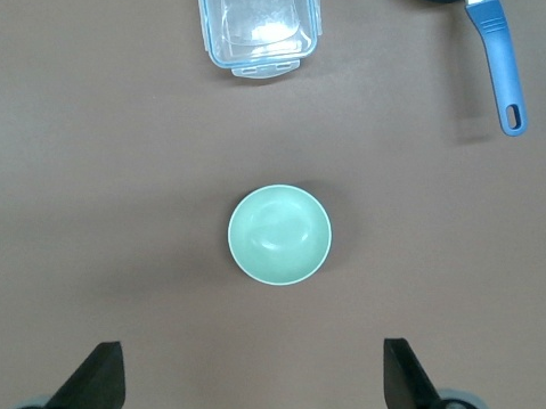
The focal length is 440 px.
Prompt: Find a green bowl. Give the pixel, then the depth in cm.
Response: (280, 235), 62cm

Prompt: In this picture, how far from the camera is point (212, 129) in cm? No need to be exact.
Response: 60

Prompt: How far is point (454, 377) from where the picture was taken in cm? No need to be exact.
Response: 66

